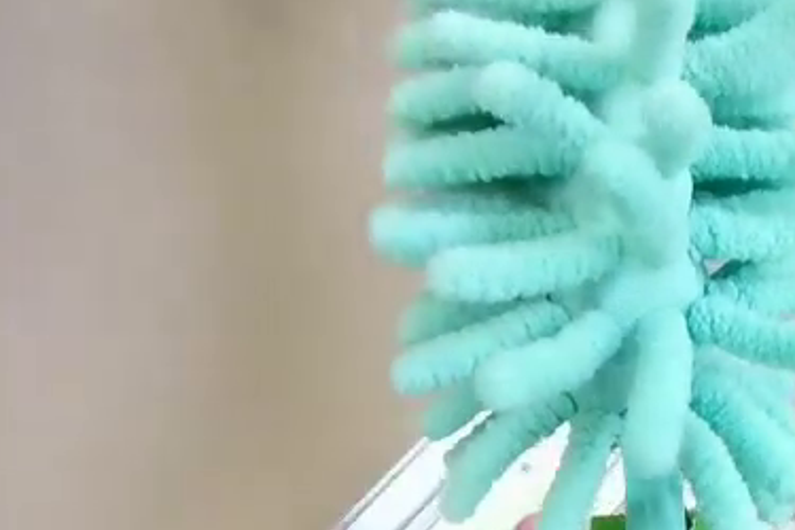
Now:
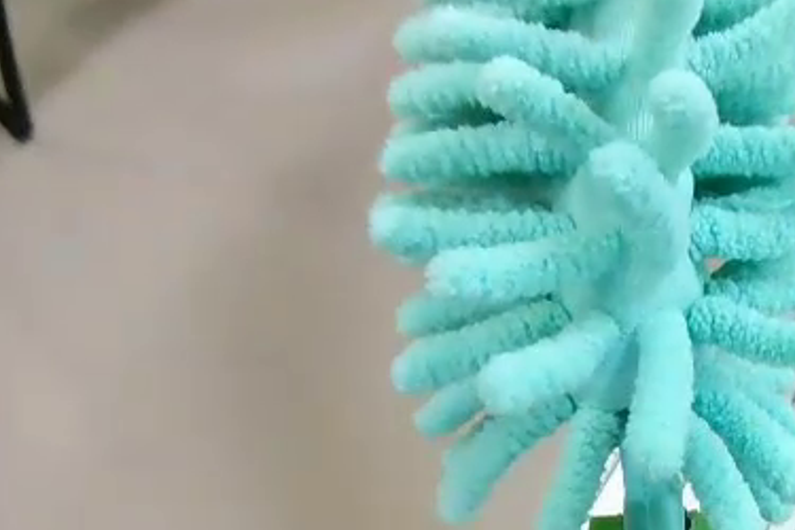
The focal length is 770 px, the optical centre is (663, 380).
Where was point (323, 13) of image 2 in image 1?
out of view
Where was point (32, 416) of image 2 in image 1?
out of view
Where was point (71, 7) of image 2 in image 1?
out of view
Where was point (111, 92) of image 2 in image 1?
out of view
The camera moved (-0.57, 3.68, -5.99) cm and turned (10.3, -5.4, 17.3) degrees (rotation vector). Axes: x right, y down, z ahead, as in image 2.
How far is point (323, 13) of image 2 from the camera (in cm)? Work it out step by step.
Match in image 1: out of view, so can't triangulate
Estimated depth ~ 43.2 cm
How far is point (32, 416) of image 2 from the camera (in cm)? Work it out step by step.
Match in image 1: out of view, so can't triangulate
Estimated depth ~ 29.1 cm
